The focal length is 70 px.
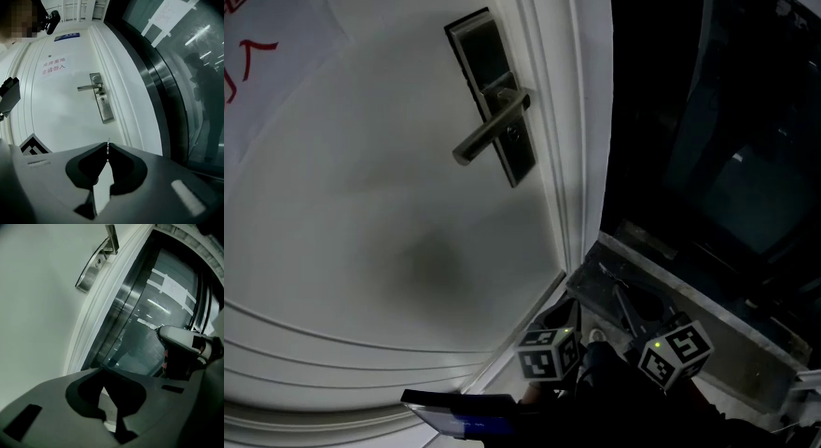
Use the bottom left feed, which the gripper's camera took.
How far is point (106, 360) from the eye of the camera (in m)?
0.771

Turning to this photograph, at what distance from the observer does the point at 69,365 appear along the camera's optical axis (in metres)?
0.371

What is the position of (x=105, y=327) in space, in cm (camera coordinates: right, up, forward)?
(-5.6, 7.6, 58.1)

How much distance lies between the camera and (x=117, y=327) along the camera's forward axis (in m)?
0.676

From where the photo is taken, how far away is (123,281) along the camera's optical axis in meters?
0.472

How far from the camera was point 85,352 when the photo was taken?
0.516m

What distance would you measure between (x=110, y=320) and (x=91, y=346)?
306mm

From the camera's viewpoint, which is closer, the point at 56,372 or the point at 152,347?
the point at 56,372

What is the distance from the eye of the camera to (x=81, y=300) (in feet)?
0.796

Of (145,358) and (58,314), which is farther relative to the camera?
(145,358)

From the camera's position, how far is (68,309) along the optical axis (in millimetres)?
203

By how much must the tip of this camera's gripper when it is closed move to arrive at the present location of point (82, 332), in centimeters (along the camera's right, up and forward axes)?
(-14.8, 7.1, 21.5)

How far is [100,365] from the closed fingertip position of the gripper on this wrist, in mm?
782

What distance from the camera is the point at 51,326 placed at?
0.165 meters

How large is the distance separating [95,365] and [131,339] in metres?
0.550

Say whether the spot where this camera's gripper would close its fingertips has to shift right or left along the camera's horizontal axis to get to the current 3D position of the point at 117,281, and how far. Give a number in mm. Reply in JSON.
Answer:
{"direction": "right", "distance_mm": 46}

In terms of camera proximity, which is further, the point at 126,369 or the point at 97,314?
the point at 126,369

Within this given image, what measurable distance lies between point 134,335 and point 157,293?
0.491m

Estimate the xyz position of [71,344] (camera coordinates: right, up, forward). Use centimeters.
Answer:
(-22.2, -4.6, 32.1)

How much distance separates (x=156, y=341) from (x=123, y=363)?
43.8cm

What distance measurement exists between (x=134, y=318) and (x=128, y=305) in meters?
0.134

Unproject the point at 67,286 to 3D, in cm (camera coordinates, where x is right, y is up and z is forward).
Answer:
(-13.3, 15.7, 14.8)

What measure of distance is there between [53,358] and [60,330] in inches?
6.17

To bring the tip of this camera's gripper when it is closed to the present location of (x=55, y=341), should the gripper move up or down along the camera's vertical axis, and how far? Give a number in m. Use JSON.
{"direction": "up", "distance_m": 0.030}

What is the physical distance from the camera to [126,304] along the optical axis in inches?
24.17

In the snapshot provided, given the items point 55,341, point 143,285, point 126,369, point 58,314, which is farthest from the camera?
point 126,369

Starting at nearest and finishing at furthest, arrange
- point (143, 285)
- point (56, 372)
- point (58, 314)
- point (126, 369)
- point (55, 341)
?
point (58, 314) → point (55, 341) → point (56, 372) → point (143, 285) → point (126, 369)
